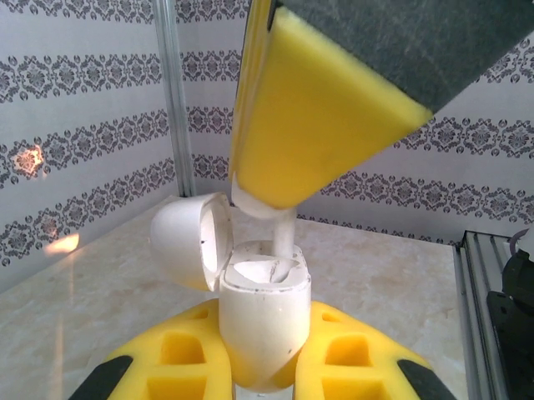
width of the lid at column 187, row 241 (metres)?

The span of the lid at column 187, row 241 from edge to edge is 0.019 metres.

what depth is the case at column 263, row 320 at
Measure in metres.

The case at column 263, row 320 lies at roughly 0.066 metres from the camera.

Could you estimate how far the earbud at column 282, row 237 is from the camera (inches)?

Relative to the camera, the earbud at column 282, row 237 sits at a depth of 3.2 inches.

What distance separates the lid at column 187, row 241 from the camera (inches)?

The z-distance from the camera to the lid at column 187, row 241 is 2.8 inches.

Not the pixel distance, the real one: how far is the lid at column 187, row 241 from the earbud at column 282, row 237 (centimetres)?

A straight line from the lid at column 187, row 241 to the earbud at column 282, row 237 would be 2.3 centimetres long.

